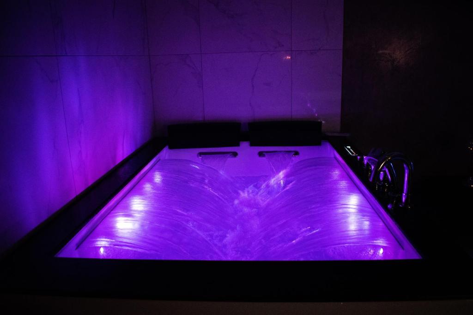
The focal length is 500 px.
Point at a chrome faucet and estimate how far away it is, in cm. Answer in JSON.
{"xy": [389, 169], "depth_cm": 177.2}
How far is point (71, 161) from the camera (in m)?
1.89
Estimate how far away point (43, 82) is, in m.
1.72
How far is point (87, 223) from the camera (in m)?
1.72
